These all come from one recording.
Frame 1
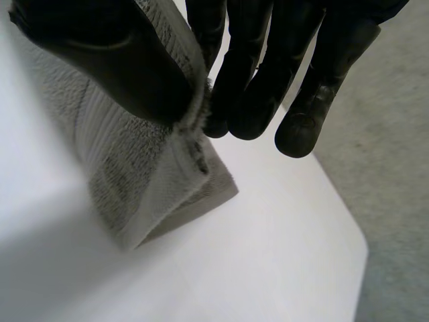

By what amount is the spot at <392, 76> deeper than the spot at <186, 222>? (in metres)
Around 0.257 meters, I think.

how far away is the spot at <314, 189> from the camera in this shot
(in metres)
0.597 meters or so.

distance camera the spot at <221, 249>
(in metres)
It's roughly 0.328 meters from the lens.

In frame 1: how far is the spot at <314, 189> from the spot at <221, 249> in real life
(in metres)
They're about 0.350 meters apart.

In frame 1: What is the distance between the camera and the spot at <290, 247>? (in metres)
Close to 0.426 meters.

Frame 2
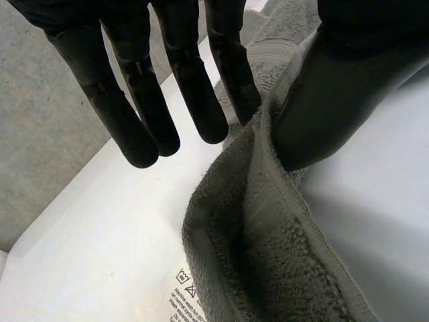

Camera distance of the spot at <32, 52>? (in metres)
Depth: 0.536 meters.

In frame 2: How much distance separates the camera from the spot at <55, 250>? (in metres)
Approximately 0.397 meters.

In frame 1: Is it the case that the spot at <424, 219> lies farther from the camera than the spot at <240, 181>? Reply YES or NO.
YES

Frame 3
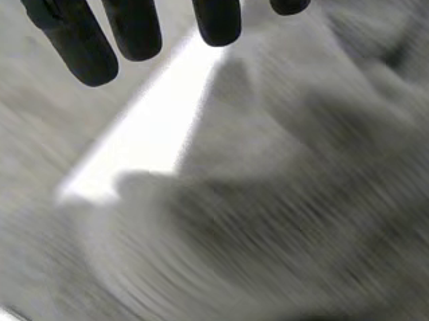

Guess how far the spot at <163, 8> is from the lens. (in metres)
About 0.865 meters from the camera.

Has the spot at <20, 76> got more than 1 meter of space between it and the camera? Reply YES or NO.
NO

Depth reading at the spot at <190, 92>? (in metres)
Estimated at 0.710 meters.

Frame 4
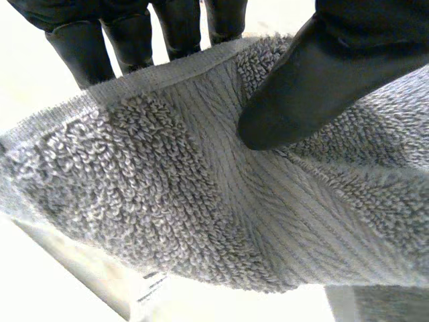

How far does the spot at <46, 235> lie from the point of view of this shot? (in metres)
Approximately 0.517 meters.

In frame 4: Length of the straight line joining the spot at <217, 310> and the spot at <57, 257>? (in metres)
That's roughly 0.347 meters.

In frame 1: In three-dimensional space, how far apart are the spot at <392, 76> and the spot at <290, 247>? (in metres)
It's about 0.444 meters.

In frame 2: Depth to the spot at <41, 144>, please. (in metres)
Somewhere near 0.579 meters.

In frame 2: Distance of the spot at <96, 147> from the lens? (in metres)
Looks like 0.638 meters.

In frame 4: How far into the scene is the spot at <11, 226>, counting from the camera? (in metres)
Roughly 0.499 meters.

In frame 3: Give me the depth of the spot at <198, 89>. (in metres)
Close to 0.700 meters.

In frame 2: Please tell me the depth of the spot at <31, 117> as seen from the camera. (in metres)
Looks like 0.559 meters.

